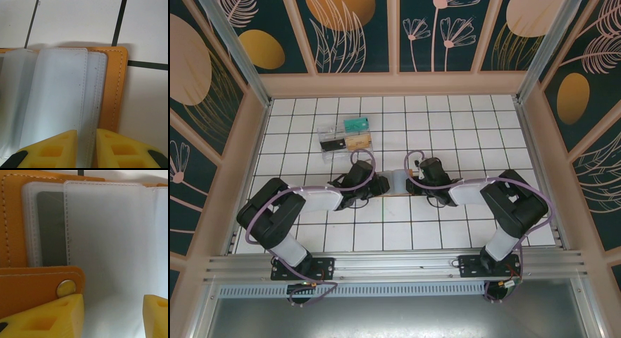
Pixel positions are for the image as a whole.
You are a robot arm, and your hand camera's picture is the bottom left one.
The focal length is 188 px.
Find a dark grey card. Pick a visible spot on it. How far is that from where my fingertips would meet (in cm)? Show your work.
Where the fingertips would meet: at (113, 303), depth ≈ 9.4 cm
Dark grey card: at (52, 229), depth ≈ 8.8 cm
Forward = object depth − fingertip depth = 8.8 − 9.4 = -0.6 cm
Right of the fingertips ≈ -2.9 cm
Down from the fingertips ≈ -3.7 cm
Distance = √(forward² + right² + down²) = √((-0.6)² + (-2.9)² + (-3.7)²) = 4.7 cm
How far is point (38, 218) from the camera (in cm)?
8.5
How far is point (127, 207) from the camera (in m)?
0.11
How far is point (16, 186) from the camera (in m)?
0.08
